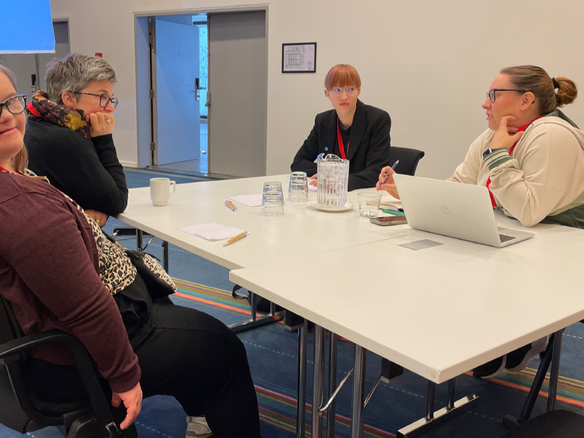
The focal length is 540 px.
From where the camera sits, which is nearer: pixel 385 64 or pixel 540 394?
pixel 540 394

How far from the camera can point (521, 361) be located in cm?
213

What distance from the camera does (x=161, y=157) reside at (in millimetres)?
7637

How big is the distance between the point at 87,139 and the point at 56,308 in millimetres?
954

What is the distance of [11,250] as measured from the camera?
3.19 feet

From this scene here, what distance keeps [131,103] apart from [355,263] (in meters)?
6.61

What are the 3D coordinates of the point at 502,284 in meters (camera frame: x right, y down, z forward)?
(0.48, 0.15, 1.25)

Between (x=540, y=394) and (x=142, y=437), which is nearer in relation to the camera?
(x=142, y=437)

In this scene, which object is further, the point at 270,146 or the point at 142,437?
the point at 270,146

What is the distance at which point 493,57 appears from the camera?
188 inches

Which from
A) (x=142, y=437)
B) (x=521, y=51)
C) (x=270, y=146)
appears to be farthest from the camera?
(x=270, y=146)

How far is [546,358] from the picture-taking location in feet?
6.31

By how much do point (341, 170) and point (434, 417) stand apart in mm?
914

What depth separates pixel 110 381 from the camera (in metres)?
1.15

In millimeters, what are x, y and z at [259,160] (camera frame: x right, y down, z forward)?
(-408, -725, 6679)

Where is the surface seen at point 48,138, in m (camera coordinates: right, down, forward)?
(-0.79, -0.26, 1.73)

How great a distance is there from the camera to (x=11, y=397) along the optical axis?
1.19 meters

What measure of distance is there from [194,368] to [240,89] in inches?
223

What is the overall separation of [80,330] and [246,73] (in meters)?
5.79

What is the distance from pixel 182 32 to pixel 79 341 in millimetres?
7131

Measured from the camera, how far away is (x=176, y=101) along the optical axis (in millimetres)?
7700

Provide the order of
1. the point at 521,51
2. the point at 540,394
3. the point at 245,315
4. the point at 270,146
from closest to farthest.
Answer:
the point at 540,394 → the point at 245,315 → the point at 521,51 → the point at 270,146

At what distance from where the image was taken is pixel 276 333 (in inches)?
102
